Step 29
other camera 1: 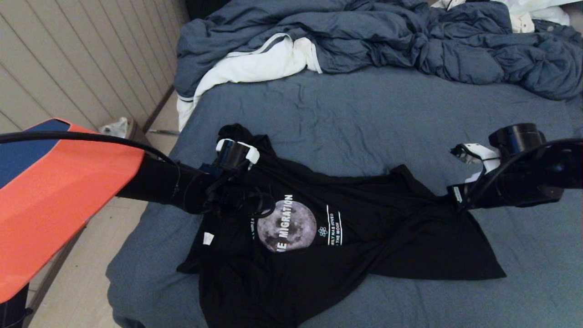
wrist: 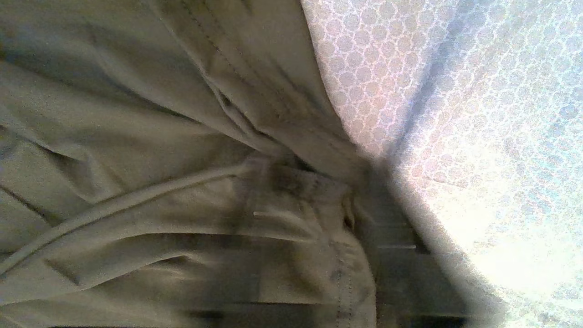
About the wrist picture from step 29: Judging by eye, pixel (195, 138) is 132mm from the camera.
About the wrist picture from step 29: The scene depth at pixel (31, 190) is 139mm.
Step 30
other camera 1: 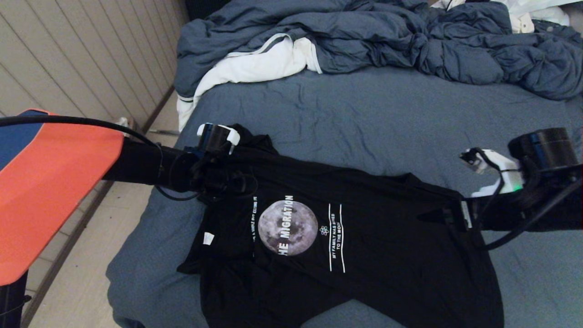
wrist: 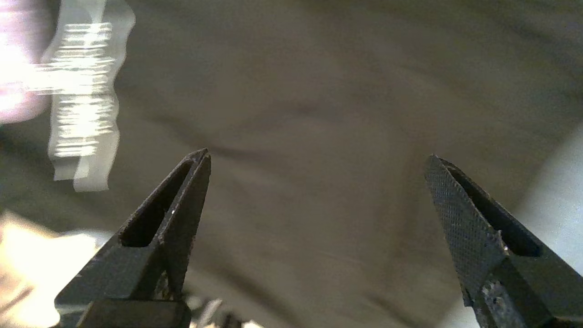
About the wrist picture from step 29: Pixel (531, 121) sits 138mm from the camera.
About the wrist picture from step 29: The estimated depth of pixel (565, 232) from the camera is 157mm.
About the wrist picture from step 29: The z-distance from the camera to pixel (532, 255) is 163mm.
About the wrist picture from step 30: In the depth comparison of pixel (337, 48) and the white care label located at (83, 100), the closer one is pixel (337, 48).
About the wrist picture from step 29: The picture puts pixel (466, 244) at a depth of 163mm.
